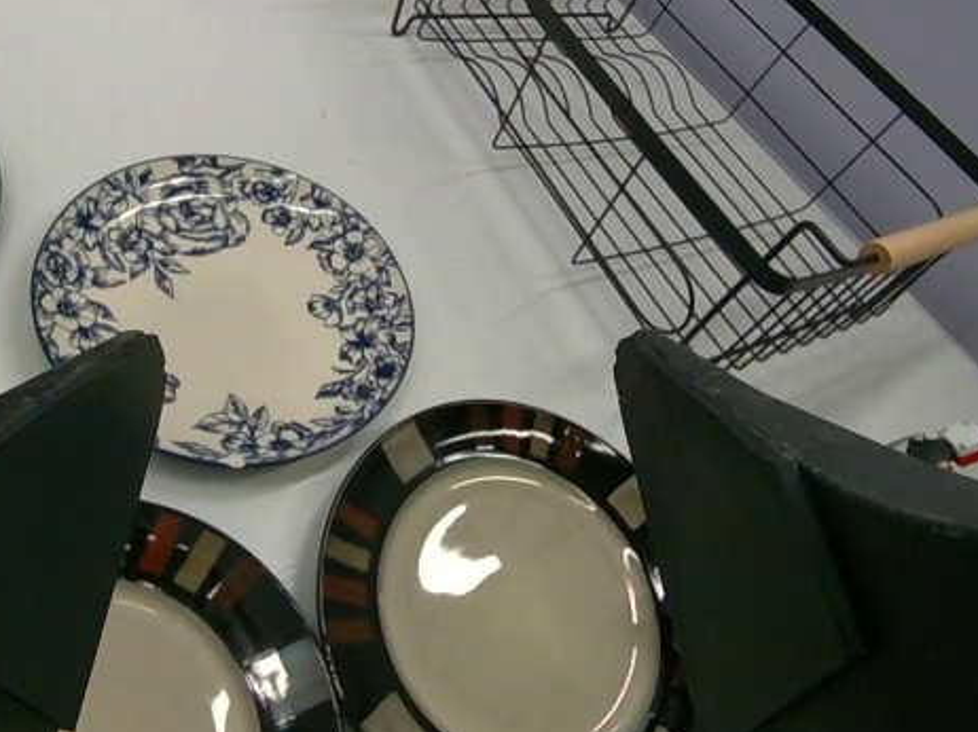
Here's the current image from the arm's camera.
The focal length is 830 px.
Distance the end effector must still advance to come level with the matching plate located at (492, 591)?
approx. 2.1 in
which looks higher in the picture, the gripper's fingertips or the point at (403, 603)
the gripper's fingertips
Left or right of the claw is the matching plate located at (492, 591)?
right
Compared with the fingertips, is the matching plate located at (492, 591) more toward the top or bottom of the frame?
bottom
